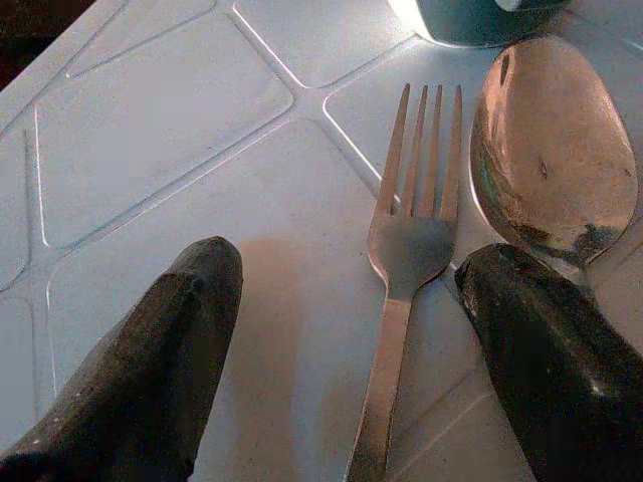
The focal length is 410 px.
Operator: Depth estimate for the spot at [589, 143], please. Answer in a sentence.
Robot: The camera is 107 mm from the spot at [589, 143].
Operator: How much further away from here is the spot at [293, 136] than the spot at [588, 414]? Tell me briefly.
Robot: 78 mm farther.
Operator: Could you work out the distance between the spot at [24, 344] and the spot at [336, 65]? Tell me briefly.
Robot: Approximately 134 mm.
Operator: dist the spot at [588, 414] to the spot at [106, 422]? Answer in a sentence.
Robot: The distance is about 68 mm.
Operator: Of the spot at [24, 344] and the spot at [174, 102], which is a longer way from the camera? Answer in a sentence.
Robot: That would be the spot at [174, 102].
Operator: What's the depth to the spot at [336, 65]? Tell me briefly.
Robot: Roughly 151 mm.
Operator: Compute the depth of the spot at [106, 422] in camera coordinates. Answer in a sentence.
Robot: The camera is 54 mm from the spot at [106, 422].
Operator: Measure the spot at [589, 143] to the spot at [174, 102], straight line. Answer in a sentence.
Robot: They're about 139 mm apart.
